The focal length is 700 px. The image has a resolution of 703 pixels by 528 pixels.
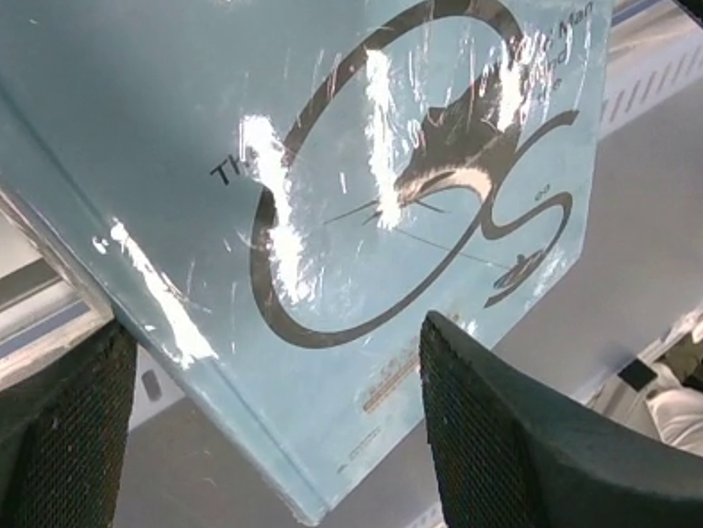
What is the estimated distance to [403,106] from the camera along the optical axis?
0.475 ft

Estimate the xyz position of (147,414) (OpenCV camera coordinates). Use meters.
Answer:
(-0.068, 0.050, 0.229)

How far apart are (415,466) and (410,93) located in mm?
363

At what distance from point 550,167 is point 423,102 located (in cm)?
7.7

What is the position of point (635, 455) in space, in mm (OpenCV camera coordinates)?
(31, 21, 79)

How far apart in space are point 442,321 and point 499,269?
8.9 cm

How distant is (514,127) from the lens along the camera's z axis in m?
0.183

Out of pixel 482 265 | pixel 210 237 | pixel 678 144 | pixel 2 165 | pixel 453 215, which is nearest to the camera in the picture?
pixel 2 165

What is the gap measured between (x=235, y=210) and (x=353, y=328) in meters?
0.062

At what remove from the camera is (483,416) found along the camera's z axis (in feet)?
0.338

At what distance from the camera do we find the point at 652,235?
0.478 metres

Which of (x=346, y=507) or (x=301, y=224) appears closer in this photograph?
(x=301, y=224)

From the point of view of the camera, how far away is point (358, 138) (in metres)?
0.140

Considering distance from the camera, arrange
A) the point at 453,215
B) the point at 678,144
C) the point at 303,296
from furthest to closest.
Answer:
the point at 678,144 > the point at 453,215 > the point at 303,296

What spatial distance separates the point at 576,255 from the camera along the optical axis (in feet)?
0.891

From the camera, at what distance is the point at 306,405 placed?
0.186m

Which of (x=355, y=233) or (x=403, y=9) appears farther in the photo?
(x=355, y=233)

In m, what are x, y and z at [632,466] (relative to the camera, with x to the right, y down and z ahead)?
(0.028, 0.021, 0.075)

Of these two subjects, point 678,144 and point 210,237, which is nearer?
point 210,237

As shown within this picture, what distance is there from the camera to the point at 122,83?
0.323 ft

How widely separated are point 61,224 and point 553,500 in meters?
0.077

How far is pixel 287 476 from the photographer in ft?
0.665

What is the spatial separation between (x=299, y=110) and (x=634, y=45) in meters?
0.214
